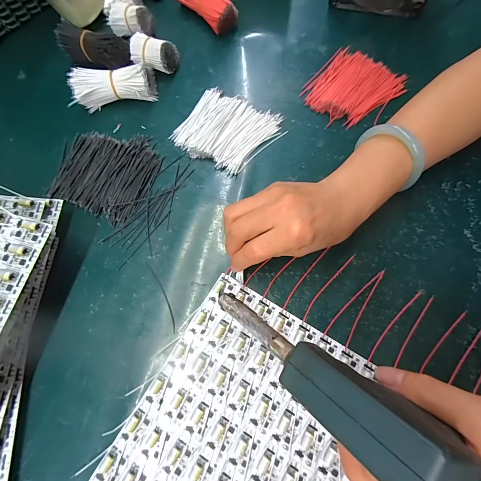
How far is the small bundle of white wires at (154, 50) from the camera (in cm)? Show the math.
Edges: (129, 44), (179, 61)
Real span ≈ 6.6 cm
Apparent span = √((179 - 129)² + (61 - 44)²) = 53 px
Focal length ≈ 280 px
Depth = focal length × real span / apparent span = 280 × 6.6 / 53 = 34.9 cm
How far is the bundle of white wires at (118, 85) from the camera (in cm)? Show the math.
Edges: (71, 91), (156, 86)
Real span ≈ 10.3 cm
Apparent span = √((156 - 71)² + (91 - 86)²) = 85 px
Depth = focal length × real span / apparent span = 280 × 10.3 / 85 = 33.9 cm
